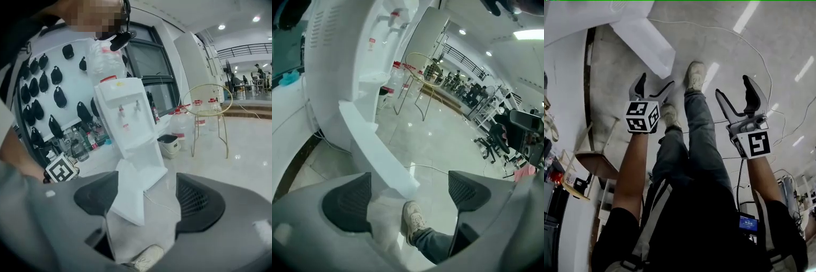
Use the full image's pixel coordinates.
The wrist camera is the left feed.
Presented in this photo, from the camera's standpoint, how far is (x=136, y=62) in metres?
0.98

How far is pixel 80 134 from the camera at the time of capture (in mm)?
829

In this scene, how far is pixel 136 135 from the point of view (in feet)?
1.73

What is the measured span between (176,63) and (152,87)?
76.1cm

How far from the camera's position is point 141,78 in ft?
3.49

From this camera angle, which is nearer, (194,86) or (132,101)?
(132,101)

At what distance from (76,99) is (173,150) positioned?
130.5cm

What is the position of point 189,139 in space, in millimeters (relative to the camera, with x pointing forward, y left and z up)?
(846, -654, -45)

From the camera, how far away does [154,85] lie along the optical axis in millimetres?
1363

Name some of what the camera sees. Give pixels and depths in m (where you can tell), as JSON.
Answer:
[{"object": "white water dispenser", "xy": [126, 122]}, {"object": "gold wire chair", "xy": [207, 113]}, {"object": "small bin", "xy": [168, 145], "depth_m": 0.793}]

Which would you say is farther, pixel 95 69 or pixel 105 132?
pixel 105 132

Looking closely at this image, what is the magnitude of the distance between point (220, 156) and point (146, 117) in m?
0.84

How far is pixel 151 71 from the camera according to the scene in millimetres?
1166

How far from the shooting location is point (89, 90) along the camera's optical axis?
89.9 cm

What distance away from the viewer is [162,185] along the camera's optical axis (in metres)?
0.61

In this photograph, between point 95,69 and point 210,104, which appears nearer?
point 95,69

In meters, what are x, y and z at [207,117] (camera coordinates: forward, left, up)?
(0.882, -1.019, 0.276)

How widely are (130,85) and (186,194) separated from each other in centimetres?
52.2
